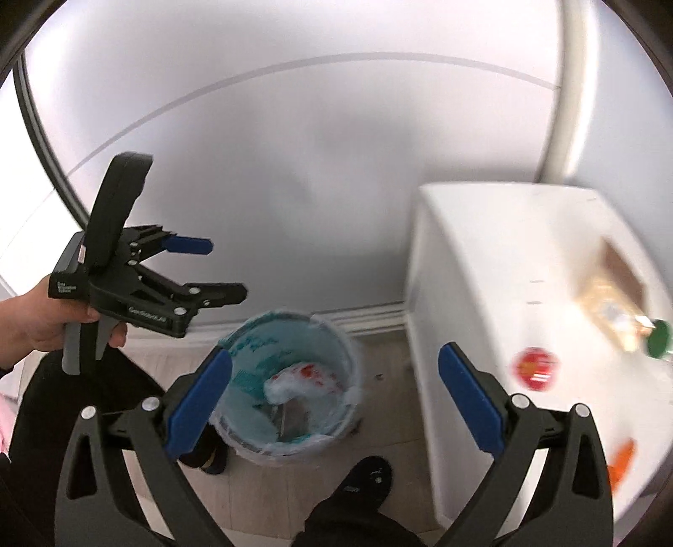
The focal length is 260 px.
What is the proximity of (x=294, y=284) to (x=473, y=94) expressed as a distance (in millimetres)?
476

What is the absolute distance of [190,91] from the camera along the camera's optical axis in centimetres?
21.8

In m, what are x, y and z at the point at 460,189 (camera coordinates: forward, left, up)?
(0.187, -0.102, 0.074)

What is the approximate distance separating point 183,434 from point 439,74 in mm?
380

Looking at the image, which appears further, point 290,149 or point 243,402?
point 243,402

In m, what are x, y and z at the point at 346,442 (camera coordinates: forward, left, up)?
(0.543, -0.027, -0.396)

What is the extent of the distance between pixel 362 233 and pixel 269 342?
0.833ft

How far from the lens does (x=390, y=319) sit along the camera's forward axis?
62.0 cm

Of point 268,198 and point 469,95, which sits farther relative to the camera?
point 268,198

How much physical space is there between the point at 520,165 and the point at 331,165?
318 mm

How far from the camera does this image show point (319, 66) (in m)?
0.218

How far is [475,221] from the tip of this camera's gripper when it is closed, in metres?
0.130

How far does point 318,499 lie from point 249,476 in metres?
0.189

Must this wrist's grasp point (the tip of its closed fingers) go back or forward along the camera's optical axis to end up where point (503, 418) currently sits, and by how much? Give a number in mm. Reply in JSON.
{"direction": "back", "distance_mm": 73}

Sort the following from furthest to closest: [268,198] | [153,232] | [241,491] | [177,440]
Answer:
1. [241,491]
2. [268,198]
3. [153,232]
4. [177,440]

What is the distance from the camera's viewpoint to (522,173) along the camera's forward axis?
13.18 inches

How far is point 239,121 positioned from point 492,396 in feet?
1.160

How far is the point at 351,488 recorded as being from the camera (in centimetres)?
42.0

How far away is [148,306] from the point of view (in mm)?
118

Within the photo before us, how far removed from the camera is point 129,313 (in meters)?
0.112

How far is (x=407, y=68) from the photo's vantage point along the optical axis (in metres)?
0.220

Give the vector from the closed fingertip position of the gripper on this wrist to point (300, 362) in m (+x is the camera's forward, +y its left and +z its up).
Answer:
(0.348, 0.070, -0.123)

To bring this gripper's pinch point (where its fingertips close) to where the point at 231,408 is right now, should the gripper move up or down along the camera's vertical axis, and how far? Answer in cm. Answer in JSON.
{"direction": "down", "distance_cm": 18.9}

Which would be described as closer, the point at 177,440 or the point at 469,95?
the point at 177,440

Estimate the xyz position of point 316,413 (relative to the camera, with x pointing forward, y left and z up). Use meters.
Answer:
(0.423, 0.035, -0.242)

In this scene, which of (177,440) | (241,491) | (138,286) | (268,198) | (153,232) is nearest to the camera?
(177,440)

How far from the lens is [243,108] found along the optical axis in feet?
0.827
